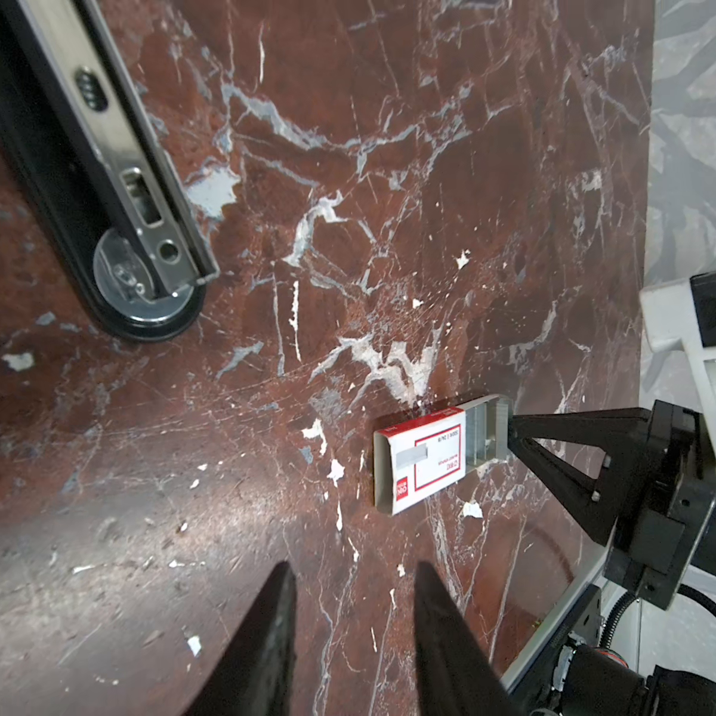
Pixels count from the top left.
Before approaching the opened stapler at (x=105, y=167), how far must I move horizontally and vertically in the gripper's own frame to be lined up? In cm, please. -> left by 5.8 cm, up by 8.2 cm
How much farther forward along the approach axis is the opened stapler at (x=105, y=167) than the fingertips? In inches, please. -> 1.8 in
